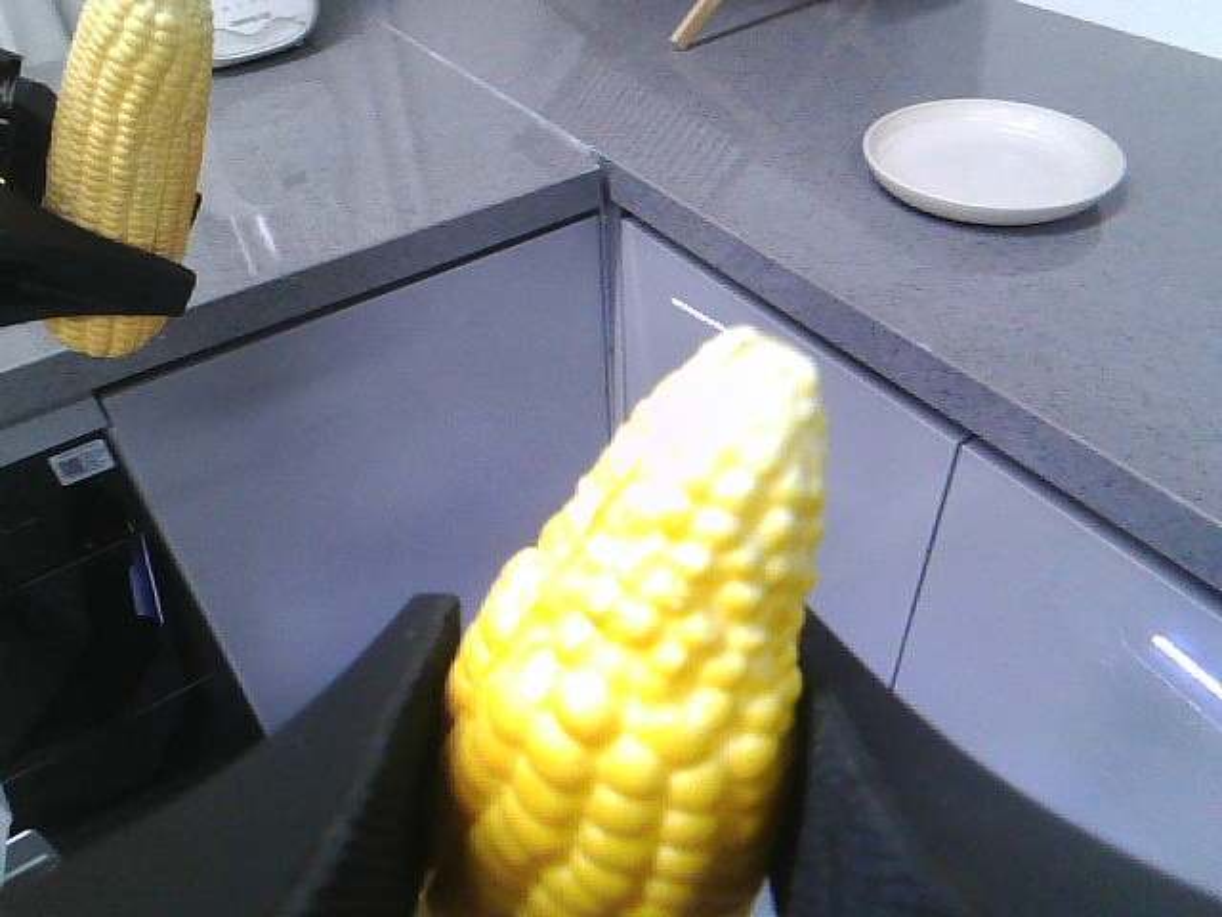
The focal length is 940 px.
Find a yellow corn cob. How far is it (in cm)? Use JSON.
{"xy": [625, 682], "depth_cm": 8.3}
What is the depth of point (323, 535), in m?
0.97
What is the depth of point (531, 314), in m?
0.90
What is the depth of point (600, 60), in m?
1.05
